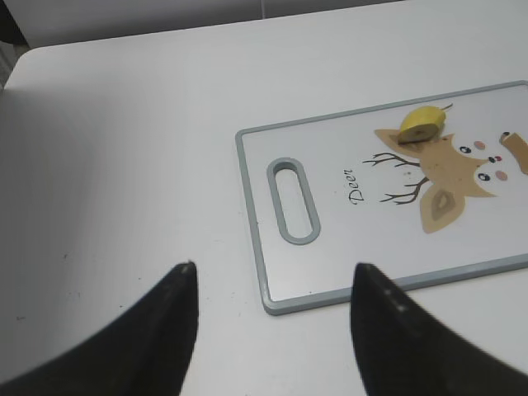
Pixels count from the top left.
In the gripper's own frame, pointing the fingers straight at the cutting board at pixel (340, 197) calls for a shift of 3 inches to the right and 3 inches down.
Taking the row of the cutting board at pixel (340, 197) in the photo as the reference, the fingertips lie below it.
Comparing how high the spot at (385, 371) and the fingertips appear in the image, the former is lower.
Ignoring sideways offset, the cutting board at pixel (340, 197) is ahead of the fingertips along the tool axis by 11 inches.
